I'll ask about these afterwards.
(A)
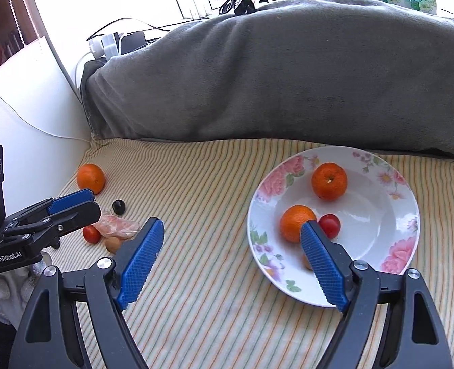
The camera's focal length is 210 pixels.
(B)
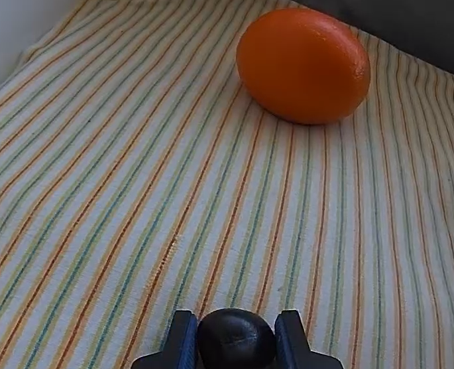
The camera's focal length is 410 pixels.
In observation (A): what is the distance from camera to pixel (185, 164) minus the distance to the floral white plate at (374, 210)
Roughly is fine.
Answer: ~15 cm
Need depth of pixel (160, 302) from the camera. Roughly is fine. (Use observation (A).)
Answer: ~20 cm
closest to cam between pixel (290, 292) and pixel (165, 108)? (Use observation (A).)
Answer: Pixel (290, 292)
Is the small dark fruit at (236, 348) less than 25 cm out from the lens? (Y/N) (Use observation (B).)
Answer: Y
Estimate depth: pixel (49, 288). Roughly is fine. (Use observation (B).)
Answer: ~12 cm
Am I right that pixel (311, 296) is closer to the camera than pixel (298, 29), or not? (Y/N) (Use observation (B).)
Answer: Y
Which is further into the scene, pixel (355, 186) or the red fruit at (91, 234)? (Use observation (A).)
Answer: The red fruit at (91, 234)
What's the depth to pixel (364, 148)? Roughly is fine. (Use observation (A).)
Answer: ~23 cm
